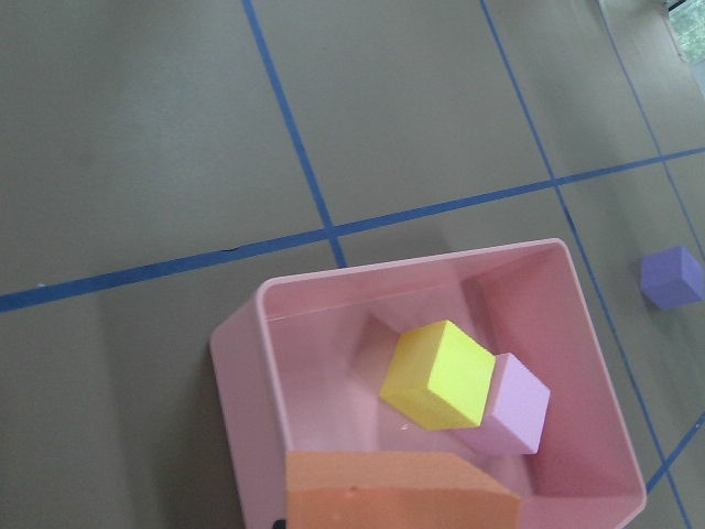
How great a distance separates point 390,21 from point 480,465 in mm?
486

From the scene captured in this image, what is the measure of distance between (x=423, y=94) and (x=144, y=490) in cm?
47.9

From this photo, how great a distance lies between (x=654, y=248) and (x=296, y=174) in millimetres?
658

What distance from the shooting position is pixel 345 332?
1.396 ft

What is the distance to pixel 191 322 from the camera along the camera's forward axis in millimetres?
358

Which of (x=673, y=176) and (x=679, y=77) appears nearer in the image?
(x=673, y=176)

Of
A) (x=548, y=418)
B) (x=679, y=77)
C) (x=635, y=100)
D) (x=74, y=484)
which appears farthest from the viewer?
(x=679, y=77)

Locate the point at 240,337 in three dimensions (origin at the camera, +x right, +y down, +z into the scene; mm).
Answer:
(-67, 43, 307)

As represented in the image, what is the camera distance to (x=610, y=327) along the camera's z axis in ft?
2.230

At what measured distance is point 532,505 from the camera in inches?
19.23

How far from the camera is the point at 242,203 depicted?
409 millimetres

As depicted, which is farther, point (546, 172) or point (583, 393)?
point (546, 172)

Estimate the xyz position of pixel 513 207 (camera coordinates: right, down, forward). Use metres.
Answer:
(0.197, -0.072, 0.626)

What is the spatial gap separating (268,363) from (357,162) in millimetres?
272

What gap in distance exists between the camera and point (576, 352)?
47.9cm

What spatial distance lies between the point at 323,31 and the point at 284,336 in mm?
319

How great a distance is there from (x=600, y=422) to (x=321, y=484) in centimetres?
42.3

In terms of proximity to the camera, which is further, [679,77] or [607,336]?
[679,77]

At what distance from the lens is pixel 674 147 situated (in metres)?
1.004

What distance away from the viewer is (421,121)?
56.8 centimetres

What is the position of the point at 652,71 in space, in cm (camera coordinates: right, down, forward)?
(61.8, -40.3, 104.8)

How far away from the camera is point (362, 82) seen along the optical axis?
532 mm

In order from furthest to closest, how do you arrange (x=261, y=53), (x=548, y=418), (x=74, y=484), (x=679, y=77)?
(x=679, y=77) → (x=548, y=418) → (x=261, y=53) → (x=74, y=484)
